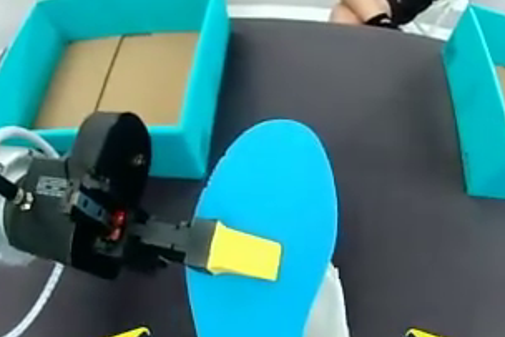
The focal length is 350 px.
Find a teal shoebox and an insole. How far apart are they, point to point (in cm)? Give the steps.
Teal shoebox: pixel (133, 45), depth ≈ 56.8 cm
Insole: pixel (271, 190), depth ≈ 22.2 cm
Gap in the image plane ≈ 40.0 cm
Depth gap = 56.8 − 22.2 = 34.6 cm
Total distance = √(gap in the image plane² + depth gap²) = √(40.0² + 34.6²) = 52.9 cm
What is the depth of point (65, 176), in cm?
18.3
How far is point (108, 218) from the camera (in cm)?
18.0
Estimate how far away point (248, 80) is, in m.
0.553
